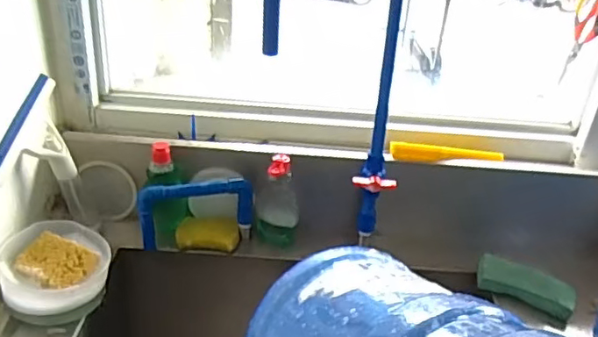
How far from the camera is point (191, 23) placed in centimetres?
126.8

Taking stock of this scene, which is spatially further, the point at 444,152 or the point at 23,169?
the point at 444,152

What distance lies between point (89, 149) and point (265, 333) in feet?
1.491

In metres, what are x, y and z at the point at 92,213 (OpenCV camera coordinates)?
(-0.342, 0.075, 0.939)

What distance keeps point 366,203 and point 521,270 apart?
25.9 centimetres

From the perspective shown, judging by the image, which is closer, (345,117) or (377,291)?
(377,291)

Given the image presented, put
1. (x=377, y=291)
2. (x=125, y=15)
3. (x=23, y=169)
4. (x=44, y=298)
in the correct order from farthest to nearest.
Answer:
(x=125, y=15), (x=23, y=169), (x=44, y=298), (x=377, y=291)

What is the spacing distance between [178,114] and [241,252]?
0.842ft

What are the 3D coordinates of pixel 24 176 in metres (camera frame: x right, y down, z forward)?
(-0.401, 0.012, 0.826)

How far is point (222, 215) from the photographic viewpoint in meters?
0.940

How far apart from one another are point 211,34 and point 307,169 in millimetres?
555

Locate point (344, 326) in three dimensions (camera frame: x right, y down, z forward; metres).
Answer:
(0.044, 0.154, 0.551)

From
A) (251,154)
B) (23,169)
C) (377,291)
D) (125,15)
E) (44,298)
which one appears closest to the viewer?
(377,291)

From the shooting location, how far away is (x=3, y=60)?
75.0cm

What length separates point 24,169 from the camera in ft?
2.704

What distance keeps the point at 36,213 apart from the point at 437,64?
1.725 meters

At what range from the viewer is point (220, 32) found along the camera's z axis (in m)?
1.336

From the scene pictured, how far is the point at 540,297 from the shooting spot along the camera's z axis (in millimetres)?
830

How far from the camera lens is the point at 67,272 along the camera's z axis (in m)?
0.765

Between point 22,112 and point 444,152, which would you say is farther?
point 444,152

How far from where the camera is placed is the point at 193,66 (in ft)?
4.290

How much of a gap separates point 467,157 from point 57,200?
26.88 inches

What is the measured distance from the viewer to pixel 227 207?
0.957 metres
